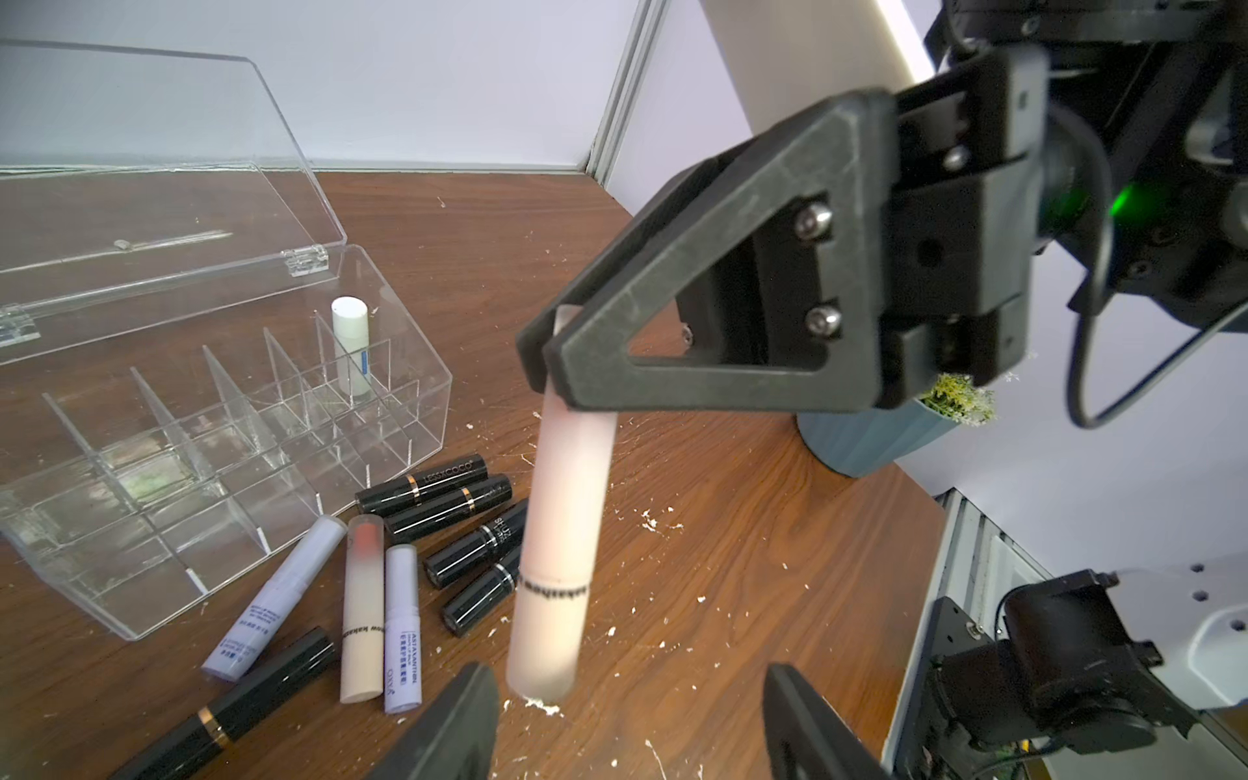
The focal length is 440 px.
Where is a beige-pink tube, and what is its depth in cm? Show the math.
Pixel: (561, 540)
Opposite edges: (523, 540), (596, 551)
Span in the image = √((596 − 523)² + (551 − 540)²) = 74 px
Physical span ≈ 1.7 cm
Distance = focal length × physical span ÷ span in the image = 440 × 1.7 ÷ 74 = 10.1 cm
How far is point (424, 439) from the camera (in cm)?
30.1
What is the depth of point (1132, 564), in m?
0.500
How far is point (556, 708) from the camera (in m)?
0.255
